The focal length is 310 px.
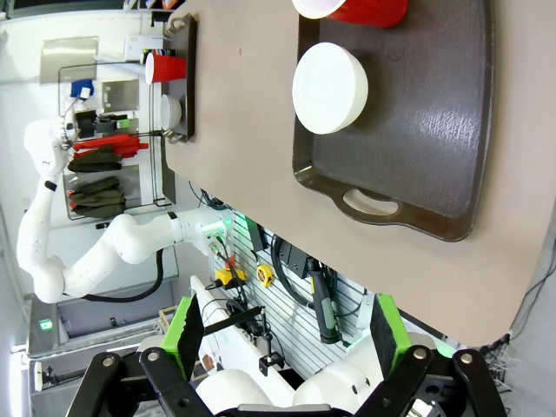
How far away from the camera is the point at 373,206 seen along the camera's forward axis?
0.39m

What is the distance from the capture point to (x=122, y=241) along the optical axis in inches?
36.04

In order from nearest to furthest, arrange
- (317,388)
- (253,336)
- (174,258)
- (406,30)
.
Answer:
(406,30) → (317,388) → (253,336) → (174,258)

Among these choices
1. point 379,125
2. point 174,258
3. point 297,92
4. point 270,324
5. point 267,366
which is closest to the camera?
point 379,125

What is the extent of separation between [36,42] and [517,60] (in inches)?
183.00

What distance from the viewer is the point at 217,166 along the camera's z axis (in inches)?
30.53

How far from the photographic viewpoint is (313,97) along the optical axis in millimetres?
371

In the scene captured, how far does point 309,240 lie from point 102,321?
17.506ft

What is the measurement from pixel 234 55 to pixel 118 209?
3974mm

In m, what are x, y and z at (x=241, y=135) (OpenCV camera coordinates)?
(-0.078, -0.167, 0.650)

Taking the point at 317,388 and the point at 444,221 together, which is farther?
the point at 317,388

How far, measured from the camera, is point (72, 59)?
3085 mm

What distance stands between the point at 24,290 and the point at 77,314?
1.01 m

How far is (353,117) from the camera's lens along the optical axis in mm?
344

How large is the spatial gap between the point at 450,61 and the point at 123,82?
4.31 metres

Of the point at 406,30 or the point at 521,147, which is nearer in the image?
the point at 521,147

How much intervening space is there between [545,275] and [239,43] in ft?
4.29

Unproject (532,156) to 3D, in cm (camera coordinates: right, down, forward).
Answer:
(23.7, -5.4, 22.1)

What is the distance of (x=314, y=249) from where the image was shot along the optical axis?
20.35 inches

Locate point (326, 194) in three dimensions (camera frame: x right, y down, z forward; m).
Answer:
(0.066, -0.029, 0.433)

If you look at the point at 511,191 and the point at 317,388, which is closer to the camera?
the point at 511,191

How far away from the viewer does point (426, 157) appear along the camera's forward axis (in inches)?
12.64

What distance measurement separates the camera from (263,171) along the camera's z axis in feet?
1.98
